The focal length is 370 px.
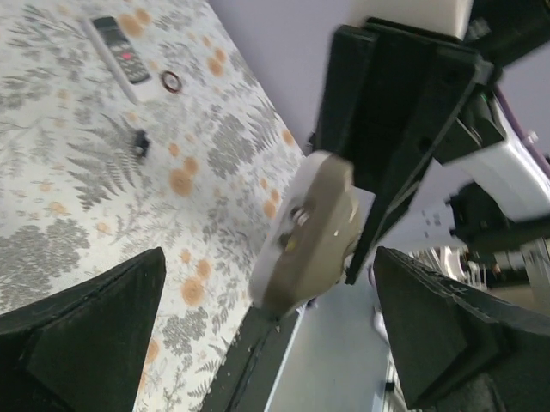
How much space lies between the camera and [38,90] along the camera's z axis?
452 mm

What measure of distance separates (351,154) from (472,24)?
0.375 feet

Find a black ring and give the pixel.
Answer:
(171, 82)

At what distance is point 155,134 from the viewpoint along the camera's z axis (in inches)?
22.70

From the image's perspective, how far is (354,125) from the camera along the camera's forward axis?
0.660 ft

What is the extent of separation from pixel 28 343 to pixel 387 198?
164 mm

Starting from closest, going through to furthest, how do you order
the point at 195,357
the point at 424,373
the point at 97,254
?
the point at 424,373 → the point at 97,254 → the point at 195,357

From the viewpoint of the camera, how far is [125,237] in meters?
0.492

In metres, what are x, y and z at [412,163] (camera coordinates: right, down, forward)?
(0.070, -0.022, 0.187)

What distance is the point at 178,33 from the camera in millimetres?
678

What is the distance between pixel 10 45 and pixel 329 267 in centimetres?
51.2

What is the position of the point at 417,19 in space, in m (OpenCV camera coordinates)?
(0.072, -0.094, 0.186)

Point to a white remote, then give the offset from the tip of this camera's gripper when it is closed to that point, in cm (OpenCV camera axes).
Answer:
[121,52], offset (-22.6, -24.8, 39.7)

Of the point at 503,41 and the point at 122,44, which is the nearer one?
the point at 503,41

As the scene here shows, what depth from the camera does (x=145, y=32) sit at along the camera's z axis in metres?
0.615

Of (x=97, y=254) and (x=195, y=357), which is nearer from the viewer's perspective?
(x=97, y=254)

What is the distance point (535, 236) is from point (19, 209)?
0.603 m

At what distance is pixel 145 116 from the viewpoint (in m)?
0.570

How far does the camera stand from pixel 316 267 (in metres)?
0.106
